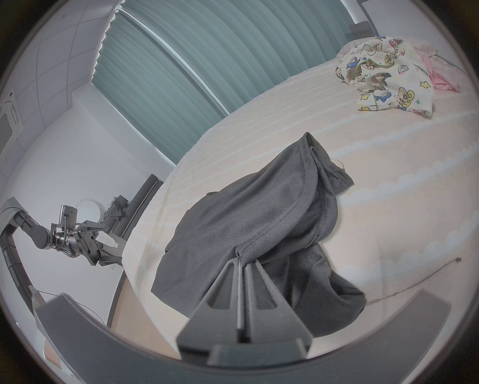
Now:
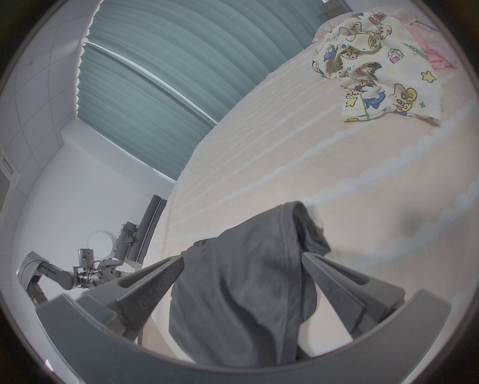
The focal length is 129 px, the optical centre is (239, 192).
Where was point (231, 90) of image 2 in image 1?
[249, 85]
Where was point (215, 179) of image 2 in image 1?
[231, 150]
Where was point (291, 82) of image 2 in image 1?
[313, 83]
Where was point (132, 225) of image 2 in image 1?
[124, 199]
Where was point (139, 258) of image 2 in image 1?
[124, 233]
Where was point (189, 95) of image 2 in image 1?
[208, 81]
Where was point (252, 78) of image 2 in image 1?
[272, 78]
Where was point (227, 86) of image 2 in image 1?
[247, 81]
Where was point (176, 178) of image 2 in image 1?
[177, 160]
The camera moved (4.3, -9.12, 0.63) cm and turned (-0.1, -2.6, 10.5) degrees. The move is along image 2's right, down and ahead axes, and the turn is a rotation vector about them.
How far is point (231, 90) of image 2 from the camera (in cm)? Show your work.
Same point in image 1: (249, 85)
Lens distortion: too large to triangulate
Estimated depth ≈ 116.0 cm
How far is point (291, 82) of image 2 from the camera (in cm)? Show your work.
Same point in image 1: (313, 83)
Lens distortion: too large to triangulate
Estimated depth ≈ 37.7 cm
